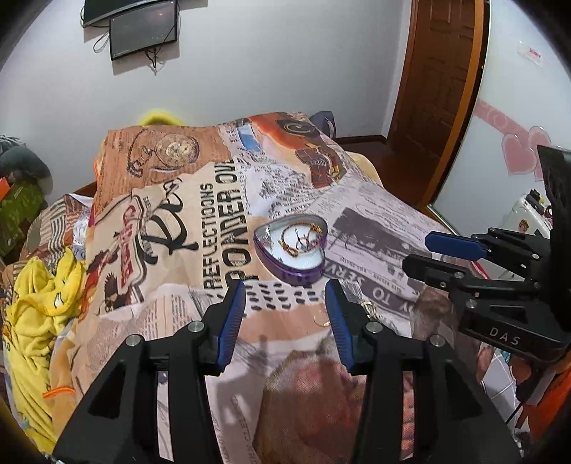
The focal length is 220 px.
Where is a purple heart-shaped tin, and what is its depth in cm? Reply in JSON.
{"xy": [285, 272], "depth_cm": 25.4}
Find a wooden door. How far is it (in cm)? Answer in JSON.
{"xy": [439, 78], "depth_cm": 113.6}
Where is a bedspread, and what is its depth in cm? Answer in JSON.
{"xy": [200, 221], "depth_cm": 32.6}
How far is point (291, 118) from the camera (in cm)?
74.3
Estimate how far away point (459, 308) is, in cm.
8.0
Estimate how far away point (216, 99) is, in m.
1.162
